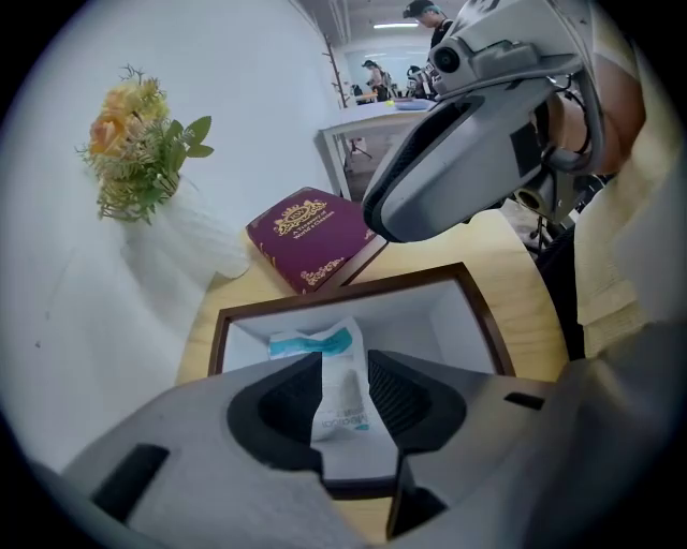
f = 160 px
Could you estimate how far the packet @ [340, 374] is from the camera (cm)?
Answer: 13.0 centimeters
whether point [494, 249] is farther from the viewer than point [412, 303]
Answer: yes
Of point [250, 137] and point [231, 150], which one is farther from the camera?
Answer: point [250, 137]
Looking at this photo, what's the depth of point [354, 178] (cm)?
Answer: 172.9 centimeters
I want to know how far the packet @ [340, 374] is from point [354, 178]. (Unit: cm)
Answer: 200.3 centimeters
